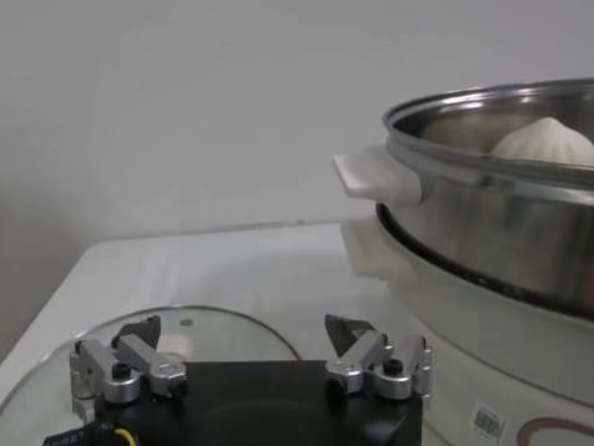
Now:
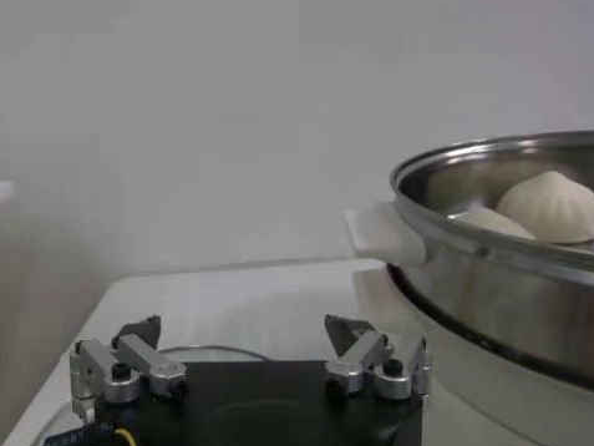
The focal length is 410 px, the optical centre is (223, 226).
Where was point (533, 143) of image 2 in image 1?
[530, 92]
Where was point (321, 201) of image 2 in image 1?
[306, 162]
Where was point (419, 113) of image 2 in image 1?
[408, 71]
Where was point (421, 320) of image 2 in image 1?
[415, 264]
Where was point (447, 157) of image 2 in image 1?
[441, 105]
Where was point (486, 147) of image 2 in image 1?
[481, 96]
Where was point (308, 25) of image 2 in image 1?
out of view
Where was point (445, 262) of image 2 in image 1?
[442, 198]
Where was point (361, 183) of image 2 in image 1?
[347, 144]
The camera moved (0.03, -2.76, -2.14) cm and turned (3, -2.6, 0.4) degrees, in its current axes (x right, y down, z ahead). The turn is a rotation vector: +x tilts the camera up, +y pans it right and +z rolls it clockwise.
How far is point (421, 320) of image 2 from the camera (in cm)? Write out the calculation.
In image 1: (415, 264)
Lens distortion: small
With the camera's turn undone = (415, 264) rotated by (-3, 2.6, -0.4) degrees = (440, 285)
Disparity in y = 285 − 320 = -35 px
Pixels from centre = 285 − 226 = 59 px
Depth = (focal length × move down − pixels from centre × move ahead) / disparity = (410 × (-2.76) − 59 × (-2.14)) / (-35) = (-1131.6 − (-126.26)) / (-35) = -1005.34 / (-35) = 28.7 cm
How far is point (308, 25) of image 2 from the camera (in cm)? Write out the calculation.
In image 1: out of view, so can't triangulate
Depth by eye ≈ 56.3 cm
